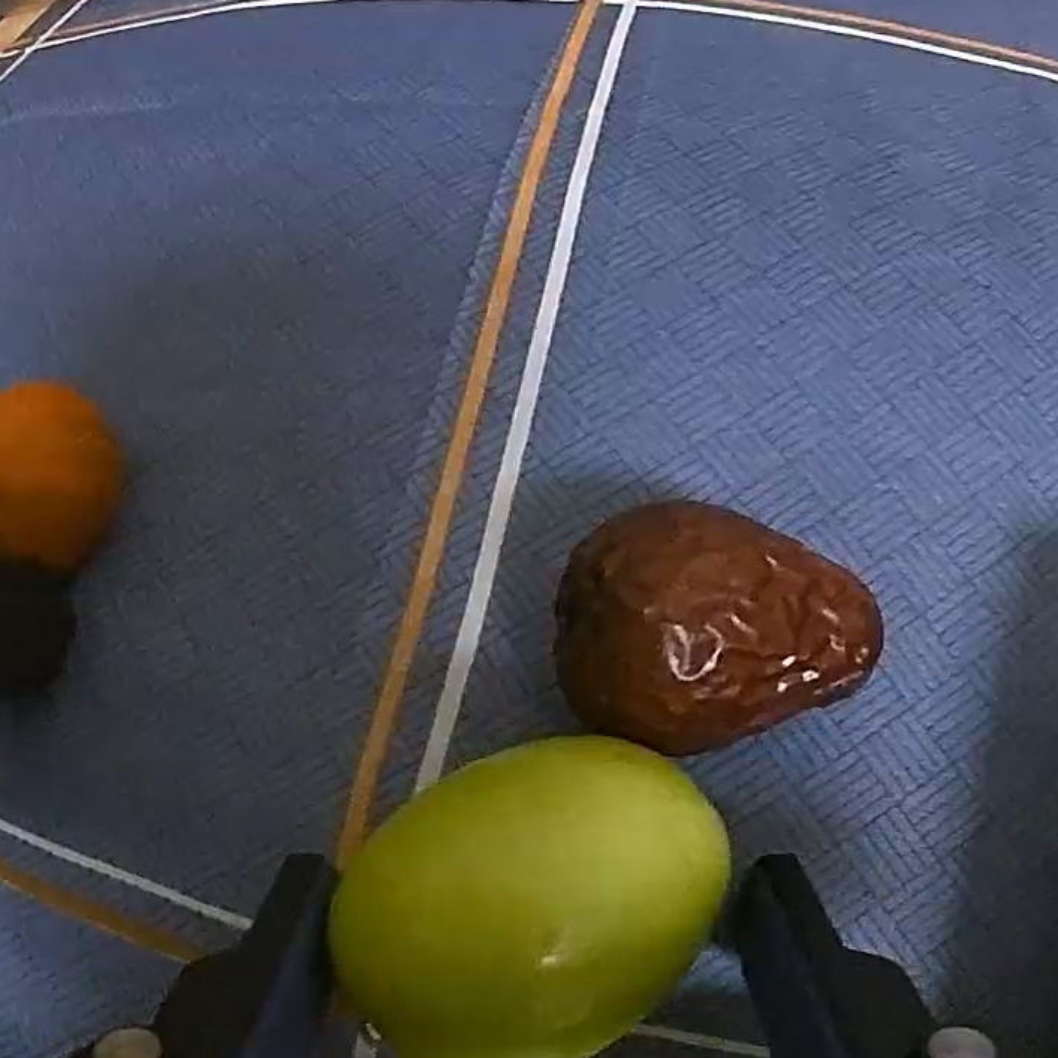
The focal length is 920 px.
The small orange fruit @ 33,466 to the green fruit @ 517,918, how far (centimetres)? 10.9 centimeters
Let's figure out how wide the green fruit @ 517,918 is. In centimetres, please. 4.7 centimeters
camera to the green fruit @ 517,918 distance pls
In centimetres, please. 9.4 centimeters
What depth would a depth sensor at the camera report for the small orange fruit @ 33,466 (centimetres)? 13.6 centimeters
